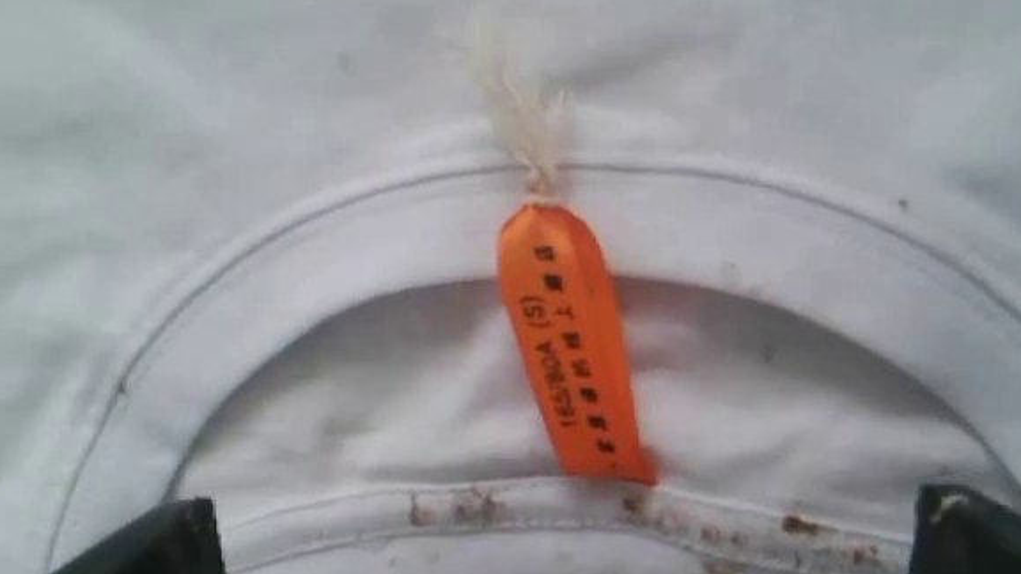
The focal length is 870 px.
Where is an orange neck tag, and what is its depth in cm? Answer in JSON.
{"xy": [555, 284], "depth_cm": 13.7}
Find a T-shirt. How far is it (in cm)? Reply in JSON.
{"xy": [848, 149], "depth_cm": 13.5}
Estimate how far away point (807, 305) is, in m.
0.138
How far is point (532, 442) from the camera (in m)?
0.155
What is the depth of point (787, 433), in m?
0.146
